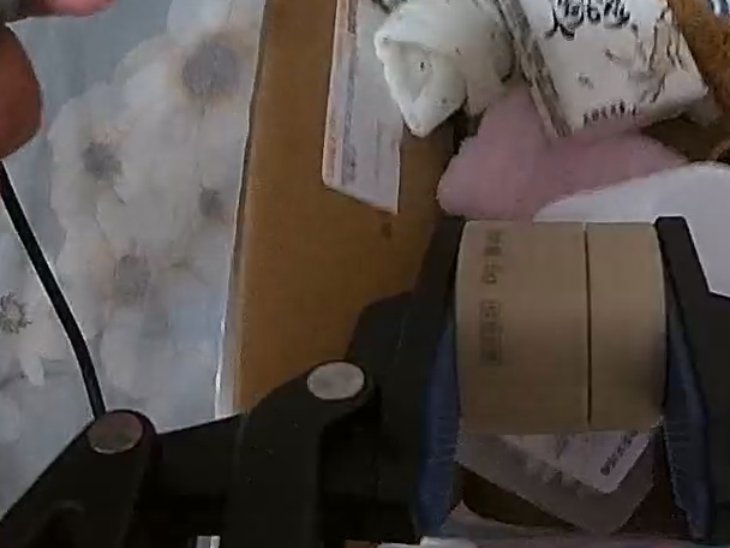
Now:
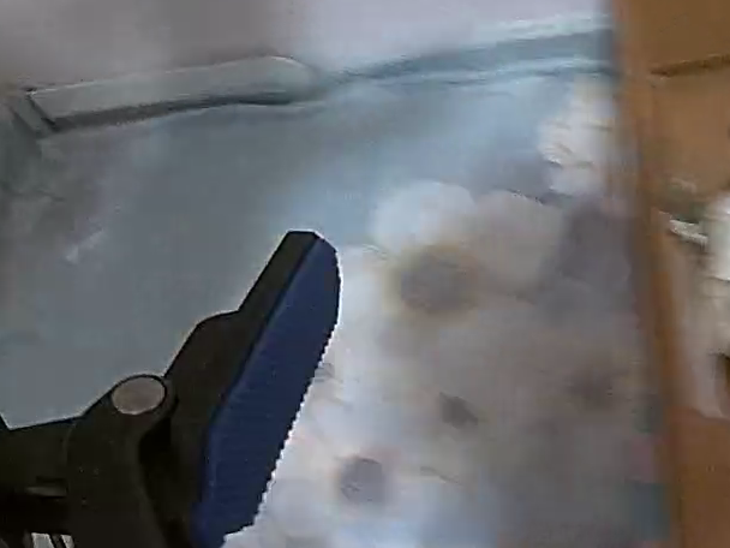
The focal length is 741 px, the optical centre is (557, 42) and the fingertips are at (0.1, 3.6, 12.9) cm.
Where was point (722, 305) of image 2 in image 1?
[407, 73]
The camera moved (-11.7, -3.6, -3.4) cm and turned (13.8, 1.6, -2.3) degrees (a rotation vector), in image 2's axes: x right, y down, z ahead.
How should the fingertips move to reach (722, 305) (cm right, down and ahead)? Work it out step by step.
Same point in image 1: (407, 73)
Lens distortion: noticeable, but triangulation still works here
With the camera's turn undone = (407, 73) rotated by (-13.8, -1.6, 2.3) degrees = (374, 251)
Disparity in x = 374 - 722 = -348 px
Pixels from centre = 374 - 557 = -183 px
Depth = (focal length * move right - pixels from centre * move ahead) / disparity = (741 * (-11.7) - (-183) * (-3.4)) / (-348) = (-8669.7 - 622.2) / (-348) = -9291.9 / (-348) = 26.7 cm
Right of the camera: about 6.3 cm
Down from the camera: about 10.1 cm
From the fingertips = (right, down, depth) - fingertips = (6.3, 10.1, 26.7) - (0.1, 3.6, 12.9) = (6.2, 6.5, 13.8) cm
Between the fingers? no
